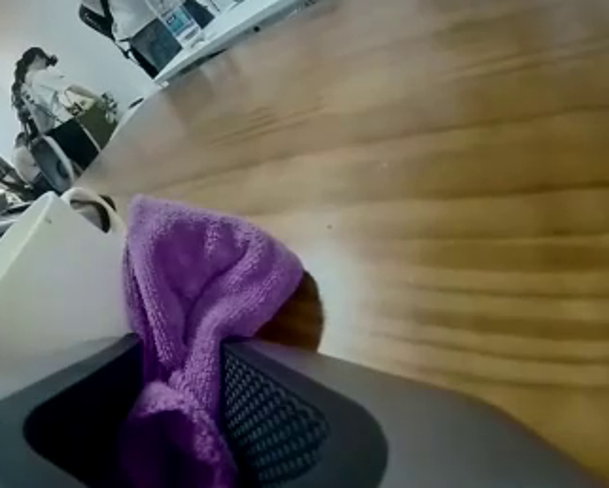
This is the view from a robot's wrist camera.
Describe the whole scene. A dark gripper holds a crumpled purple cloth above a wooden tabletop, with a rounded brown object partly hidden behind the cloth. A white object with a loop on it is at the left. In the background at the upper left there are people and a white table in a bright room.
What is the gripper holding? A purple cloth
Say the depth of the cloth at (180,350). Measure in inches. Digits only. 3.9
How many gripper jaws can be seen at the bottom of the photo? There are two gripper jaws.
